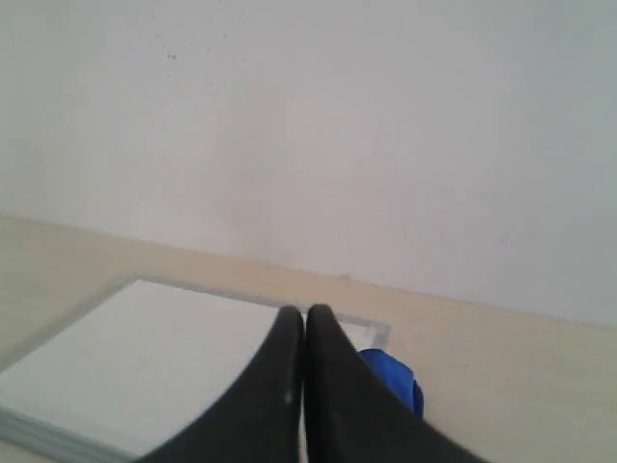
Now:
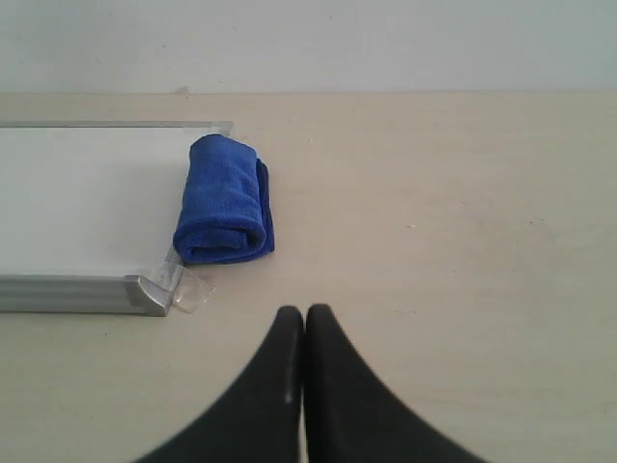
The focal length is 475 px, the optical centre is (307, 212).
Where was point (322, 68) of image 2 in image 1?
[484, 281]
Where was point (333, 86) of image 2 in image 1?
[494, 300]
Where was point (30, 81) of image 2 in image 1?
[222, 247]
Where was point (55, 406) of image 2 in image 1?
out of view
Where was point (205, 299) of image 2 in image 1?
out of view
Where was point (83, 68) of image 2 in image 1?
[267, 244]
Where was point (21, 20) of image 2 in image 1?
[230, 203]
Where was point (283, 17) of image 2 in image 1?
[452, 233]
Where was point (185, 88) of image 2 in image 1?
[348, 275]
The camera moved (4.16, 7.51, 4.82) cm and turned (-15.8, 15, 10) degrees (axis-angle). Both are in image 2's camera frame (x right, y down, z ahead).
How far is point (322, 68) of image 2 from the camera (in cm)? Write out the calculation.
Same point in image 1: (484, 281)
Lens distortion: small
Without the rotation = (484, 281) rotated by (15.8, -15, -10) degrees = (350, 129)
Parallax in y = 129 - 68 = 61 px
Pixels from centre = 129 - 212 = -83 px
Depth = (focal length × move down - pixels from centre × move ahead) / parallax = (475 × 7.51 - (-83) × 4.82) / 61 = (3567.25 - (-400.06)) / 61 = 3967.31 / 61 = 65.0 cm
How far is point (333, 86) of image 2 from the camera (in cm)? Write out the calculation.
Same point in image 1: (494, 300)
Lens distortion: small
Without the rotation = (494, 300) rotated by (15.8, -15, -10) degrees = (361, 145)
Parallax in y = 145 - 86 = 59 px
Pixels from centre = 145 - 212 = -67 px
Depth = (focal length × move down - pixels from centre × move ahead) / parallax = (475 × 7.51 - (-67) × 4.82) / 59 = (3567.25 - (-322.94)) / 59 = 3890.19 / 59 = 65.9 cm
